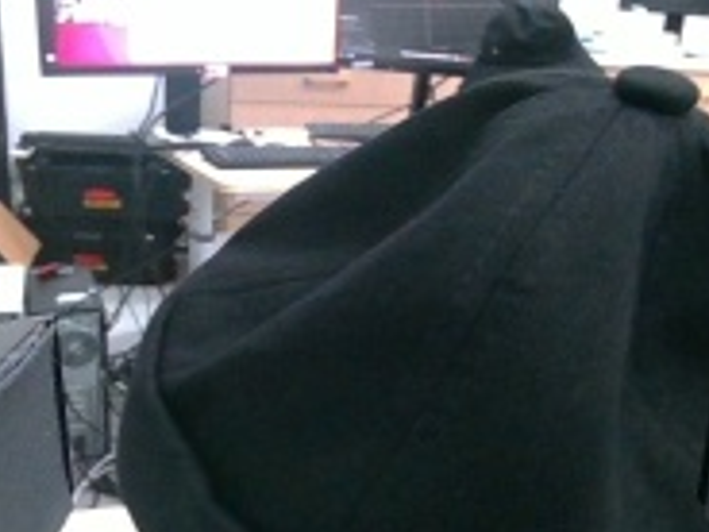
Which is more close to camera, the spot at (348,140) or the spot at (221,518)?
The spot at (221,518)
Where in the image can you see the cap?
(510,383)
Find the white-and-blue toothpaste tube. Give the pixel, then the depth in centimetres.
I don't see any white-and-blue toothpaste tube in this image.
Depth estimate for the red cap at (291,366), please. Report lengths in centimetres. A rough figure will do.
There isn't a red cap in this view.
